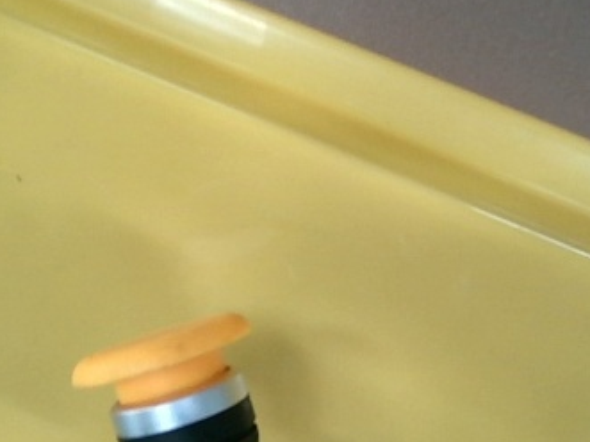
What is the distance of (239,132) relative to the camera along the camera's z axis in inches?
7.34

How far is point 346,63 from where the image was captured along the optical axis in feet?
0.514

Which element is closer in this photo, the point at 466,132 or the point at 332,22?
the point at 466,132

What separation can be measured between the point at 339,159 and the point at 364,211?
0.050ft

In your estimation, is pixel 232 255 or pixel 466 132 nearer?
pixel 466 132

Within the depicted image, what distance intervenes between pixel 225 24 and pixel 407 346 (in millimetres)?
99

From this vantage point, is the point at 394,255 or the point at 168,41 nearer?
the point at 168,41

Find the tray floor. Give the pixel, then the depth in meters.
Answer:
[494,335], 0.190 meters

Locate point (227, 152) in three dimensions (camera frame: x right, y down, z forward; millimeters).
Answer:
(-18, -18, 188)

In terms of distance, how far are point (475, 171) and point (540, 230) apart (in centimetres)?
3.2

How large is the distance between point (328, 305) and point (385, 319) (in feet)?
0.053

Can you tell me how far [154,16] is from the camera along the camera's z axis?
0.516 ft

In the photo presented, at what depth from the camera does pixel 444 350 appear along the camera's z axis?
192 millimetres

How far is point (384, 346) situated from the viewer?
0.193 metres

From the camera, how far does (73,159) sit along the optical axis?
0.192 metres

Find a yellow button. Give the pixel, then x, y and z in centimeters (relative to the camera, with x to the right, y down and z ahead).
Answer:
(184,426), at (-2.2, 4.1, 13.3)

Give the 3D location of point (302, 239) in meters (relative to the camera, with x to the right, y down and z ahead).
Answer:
(0.002, 0.005, 0.190)

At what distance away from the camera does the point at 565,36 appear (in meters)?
0.175

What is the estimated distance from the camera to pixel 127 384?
0.456ft
